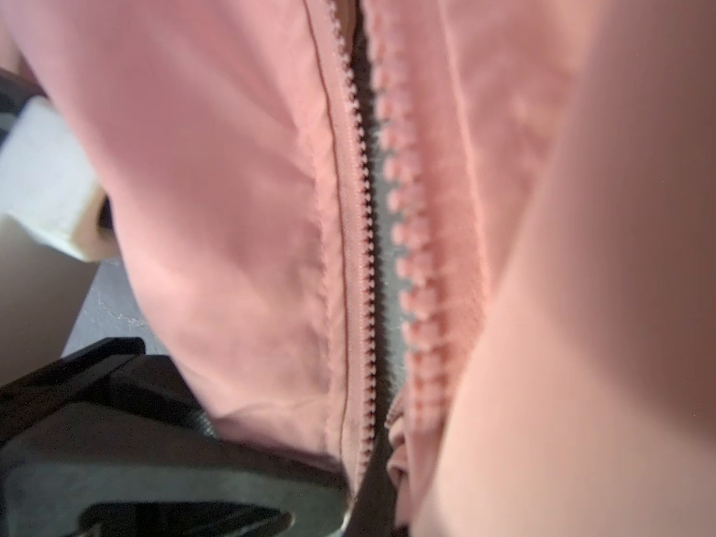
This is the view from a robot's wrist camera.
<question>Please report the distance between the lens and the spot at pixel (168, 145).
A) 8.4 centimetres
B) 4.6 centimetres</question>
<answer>A</answer>
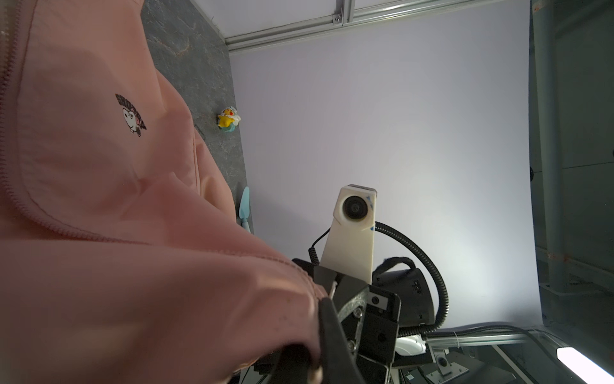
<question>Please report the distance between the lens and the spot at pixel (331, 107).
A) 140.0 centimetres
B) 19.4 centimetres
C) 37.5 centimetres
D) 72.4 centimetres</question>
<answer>D</answer>
